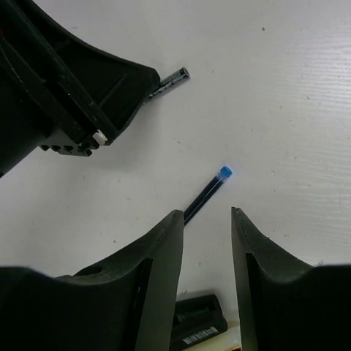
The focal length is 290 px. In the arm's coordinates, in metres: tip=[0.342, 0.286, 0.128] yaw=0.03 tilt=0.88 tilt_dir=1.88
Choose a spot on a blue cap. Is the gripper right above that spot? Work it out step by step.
Blue cap: pixel (226, 172)
Going straight down, the gripper lands at: (249, 196)
Offset right in the image: about -0.018 m
Offset up in the image: about 0.020 m
Image right, in the arm's axes = (cos(yaw), sin(yaw)) = (cos(0.03), sin(0.03)) = (1.000, 0.030)
Image up, in the arm's axes = (-sin(yaw), cos(yaw)) = (-0.030, 1.000)
Move = offset right * image right + offset up * image up = -0.018 * (1.000, 0.030) + 0.020 * (-0.030, 1.000) = (-0.019, 0.019) m
Goal = tip + move = (0.342, 0.286) + (-0.019, 0.019) = (0.323, 0.305) m
Length of the move = sqrt((-0.019)^2 + 0.019^2) = 0.027 m
Lined up (within 0.02 m)? 0.027 >= 0.02, so no
